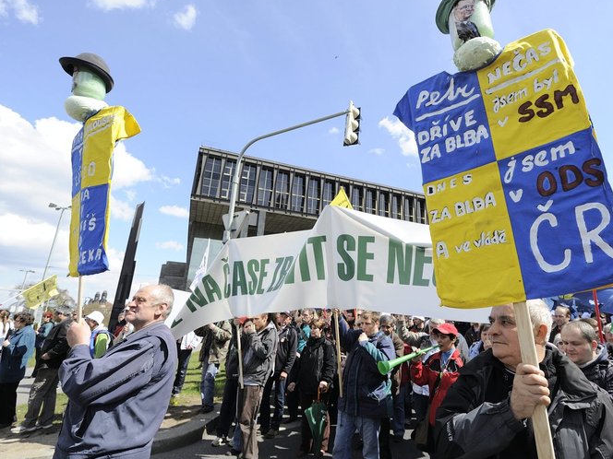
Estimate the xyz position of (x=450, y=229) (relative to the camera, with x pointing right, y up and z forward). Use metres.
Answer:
(0.84, 0.00, 2.21)

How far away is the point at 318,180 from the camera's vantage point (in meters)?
46.4

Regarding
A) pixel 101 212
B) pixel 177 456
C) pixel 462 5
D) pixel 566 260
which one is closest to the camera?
pixel 566 260

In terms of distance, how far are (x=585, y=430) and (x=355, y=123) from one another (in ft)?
30.4

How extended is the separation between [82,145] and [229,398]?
15.0 feet

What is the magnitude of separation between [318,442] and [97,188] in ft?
14.6

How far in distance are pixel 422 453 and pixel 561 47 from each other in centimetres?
619

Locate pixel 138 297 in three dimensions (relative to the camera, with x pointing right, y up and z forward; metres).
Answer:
(-1.14, -0.47, 2.96)

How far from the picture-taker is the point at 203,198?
130ft

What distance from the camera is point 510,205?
202 centimetres

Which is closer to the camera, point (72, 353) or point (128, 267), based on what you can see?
point (72, 353)

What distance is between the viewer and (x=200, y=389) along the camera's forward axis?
1007 cm

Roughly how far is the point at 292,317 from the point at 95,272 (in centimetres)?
544

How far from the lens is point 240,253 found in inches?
212

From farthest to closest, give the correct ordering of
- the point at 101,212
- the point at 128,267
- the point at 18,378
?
1. the point at 128,267
2. the point at 18,378
3. the point at 101,212

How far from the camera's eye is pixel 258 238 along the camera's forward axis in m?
5.18

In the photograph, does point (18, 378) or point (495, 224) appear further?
point (18, 378)

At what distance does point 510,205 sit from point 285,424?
7.66 m

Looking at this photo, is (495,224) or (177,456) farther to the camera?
(177,456)

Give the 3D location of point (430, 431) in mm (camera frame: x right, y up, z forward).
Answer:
(1534, -2467, 4764)

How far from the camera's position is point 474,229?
2.12 metres

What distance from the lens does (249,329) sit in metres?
6.77

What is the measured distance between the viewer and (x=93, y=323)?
28.6 feet
